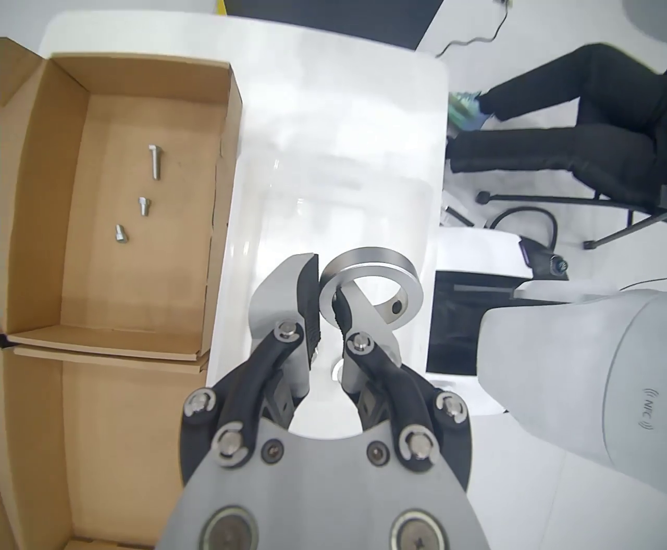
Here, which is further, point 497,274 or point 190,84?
point 497,274

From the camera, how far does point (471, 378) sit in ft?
2.349

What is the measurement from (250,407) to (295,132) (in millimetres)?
355

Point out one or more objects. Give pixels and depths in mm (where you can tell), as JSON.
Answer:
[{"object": "open cardboard box", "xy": [68, 271], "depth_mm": 298}, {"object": "silver metal ring", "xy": [387, 269]}]

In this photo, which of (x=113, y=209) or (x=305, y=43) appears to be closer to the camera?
(x=113, y=209)

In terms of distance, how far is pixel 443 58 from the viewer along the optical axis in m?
1.111

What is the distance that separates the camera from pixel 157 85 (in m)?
0.284

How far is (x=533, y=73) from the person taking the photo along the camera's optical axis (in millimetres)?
825

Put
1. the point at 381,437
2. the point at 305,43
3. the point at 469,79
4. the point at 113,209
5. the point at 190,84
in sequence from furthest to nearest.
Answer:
1. the point at 469,79
2. the point at 305,43
3. the point at 113,209
4. the point at 190,84
5. the point at 381,437

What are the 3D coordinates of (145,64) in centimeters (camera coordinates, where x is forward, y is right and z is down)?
(25.4, -19.9, -23.7)

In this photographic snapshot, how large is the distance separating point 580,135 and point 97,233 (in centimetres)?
116.9

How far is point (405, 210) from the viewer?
35.1cm

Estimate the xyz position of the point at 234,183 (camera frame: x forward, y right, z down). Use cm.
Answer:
(32.2, -11.7, -12.4)

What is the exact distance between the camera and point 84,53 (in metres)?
0.237

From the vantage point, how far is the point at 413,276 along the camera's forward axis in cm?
10.9

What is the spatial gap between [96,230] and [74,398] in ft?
0.722

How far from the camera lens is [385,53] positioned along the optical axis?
345mm

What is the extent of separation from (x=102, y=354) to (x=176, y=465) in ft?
0.604
